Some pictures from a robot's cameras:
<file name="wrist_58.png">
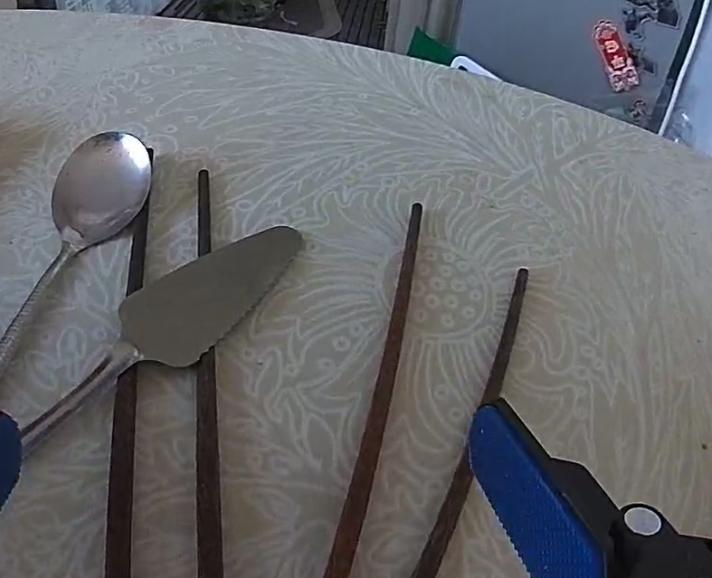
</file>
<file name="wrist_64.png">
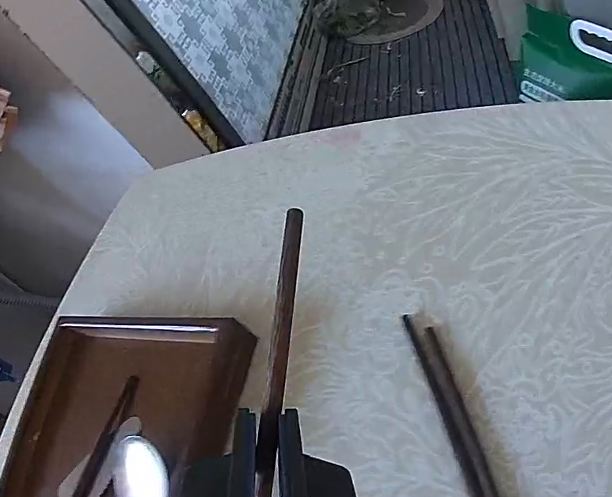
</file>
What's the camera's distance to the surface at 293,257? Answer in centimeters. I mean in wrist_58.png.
~22.3 centimeters
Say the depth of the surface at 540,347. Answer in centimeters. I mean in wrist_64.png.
~22.1 centimeters
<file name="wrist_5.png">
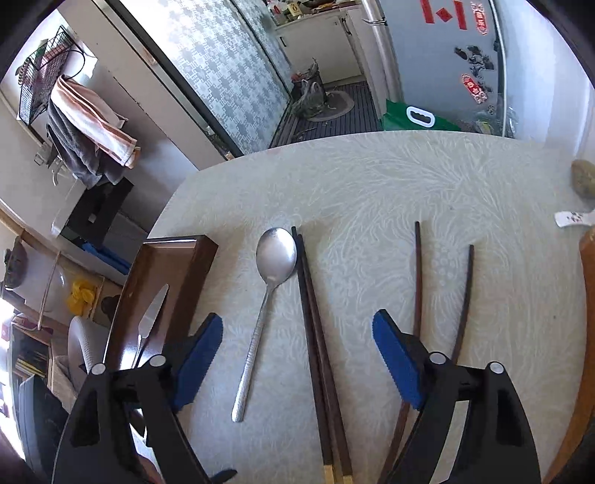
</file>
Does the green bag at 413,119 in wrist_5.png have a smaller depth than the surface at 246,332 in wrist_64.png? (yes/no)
no
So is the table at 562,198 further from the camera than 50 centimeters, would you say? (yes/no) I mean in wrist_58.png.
no
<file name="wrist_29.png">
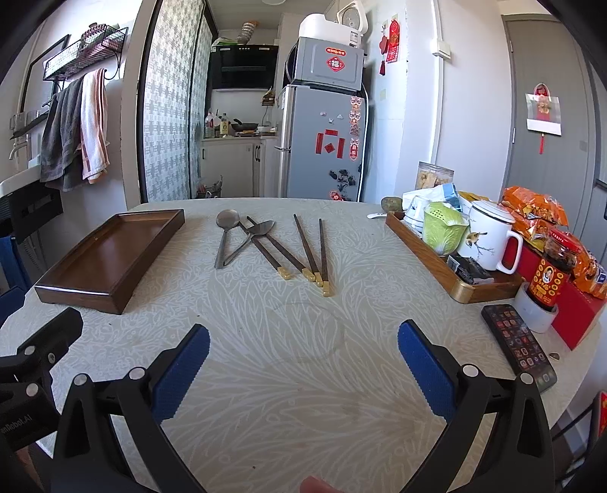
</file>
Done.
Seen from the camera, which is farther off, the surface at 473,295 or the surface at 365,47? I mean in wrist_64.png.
the surface at 365,47
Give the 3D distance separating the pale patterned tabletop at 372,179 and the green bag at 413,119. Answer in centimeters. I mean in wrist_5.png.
~56.2 centimeters
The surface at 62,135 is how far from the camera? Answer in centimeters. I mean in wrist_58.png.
~25.8 centimeters
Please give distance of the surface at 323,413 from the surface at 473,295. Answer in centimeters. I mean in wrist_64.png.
~10.4 centimeters
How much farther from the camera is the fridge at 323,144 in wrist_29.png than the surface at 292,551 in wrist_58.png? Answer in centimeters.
84.6 centimeters
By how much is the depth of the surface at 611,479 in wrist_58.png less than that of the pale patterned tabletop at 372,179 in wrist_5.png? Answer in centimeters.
5.8 centimeters
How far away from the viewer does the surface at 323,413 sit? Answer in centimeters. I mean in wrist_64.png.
~25.2 centimeters
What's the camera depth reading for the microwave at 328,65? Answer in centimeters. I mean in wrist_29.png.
~79.9 centimeters
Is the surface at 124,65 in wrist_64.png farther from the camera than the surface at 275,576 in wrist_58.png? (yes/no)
yes
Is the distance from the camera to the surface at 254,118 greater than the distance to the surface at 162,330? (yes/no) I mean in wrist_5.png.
yes
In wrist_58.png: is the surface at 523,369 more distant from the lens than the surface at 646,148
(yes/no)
no
